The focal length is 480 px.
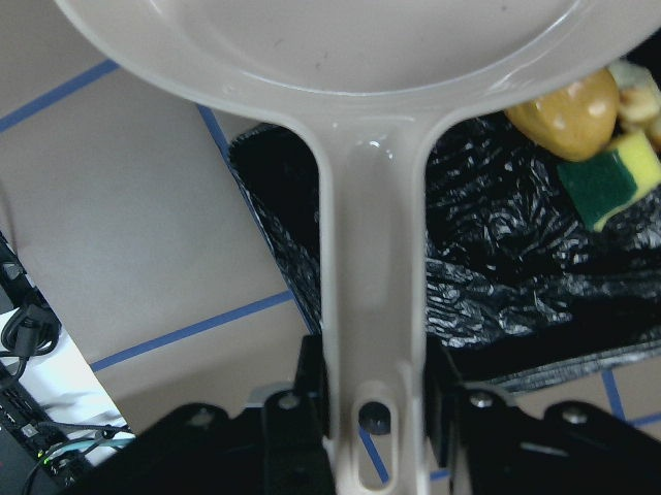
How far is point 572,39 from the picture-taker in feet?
0.568

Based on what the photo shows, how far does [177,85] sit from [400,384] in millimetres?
116

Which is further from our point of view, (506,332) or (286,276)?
(506,332)

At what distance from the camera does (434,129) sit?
14.4 centimetres

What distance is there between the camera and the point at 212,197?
424 millimetres

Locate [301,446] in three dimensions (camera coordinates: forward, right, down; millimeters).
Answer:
(86, -7, 36)

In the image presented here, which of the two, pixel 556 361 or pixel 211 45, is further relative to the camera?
pixel 556 361

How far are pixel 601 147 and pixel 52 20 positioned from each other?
42.7 centimetres

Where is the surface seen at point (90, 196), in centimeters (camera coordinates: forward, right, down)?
(43.5, -22.4, -4.5)

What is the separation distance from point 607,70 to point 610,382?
0.949 ft

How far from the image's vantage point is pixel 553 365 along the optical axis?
0.380m

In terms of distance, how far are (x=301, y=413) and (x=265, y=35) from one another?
0.502ft

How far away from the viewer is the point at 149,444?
0.095 meters

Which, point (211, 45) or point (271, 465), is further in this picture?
point (211, 45)

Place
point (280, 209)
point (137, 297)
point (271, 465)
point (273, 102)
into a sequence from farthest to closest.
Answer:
point (137, 297) → point (280, 209) → point (273, 102) → point (271, 465)

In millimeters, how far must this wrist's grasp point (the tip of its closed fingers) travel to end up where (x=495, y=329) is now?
256

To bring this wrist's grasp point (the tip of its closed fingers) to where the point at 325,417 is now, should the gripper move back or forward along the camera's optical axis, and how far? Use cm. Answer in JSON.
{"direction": "back", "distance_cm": 2.3}

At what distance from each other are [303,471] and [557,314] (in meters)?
0.348

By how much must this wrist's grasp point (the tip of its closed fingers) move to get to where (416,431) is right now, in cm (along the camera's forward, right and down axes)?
(-1.6, 1.2, 1.7)

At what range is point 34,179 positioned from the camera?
0.435 metres

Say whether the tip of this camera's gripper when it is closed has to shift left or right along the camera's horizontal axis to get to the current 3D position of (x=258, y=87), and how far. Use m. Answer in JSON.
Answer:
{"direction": "left", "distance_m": 0.043}

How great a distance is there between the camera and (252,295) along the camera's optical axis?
45.2 cm

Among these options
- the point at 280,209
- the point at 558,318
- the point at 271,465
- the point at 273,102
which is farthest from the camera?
the point at 558,318

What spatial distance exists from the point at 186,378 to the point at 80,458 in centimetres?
24.0

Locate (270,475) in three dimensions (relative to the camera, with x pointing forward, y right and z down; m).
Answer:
(0.079, -0.011, 0.038)

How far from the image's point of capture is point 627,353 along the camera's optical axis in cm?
36.6

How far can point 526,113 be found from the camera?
12.49 inches
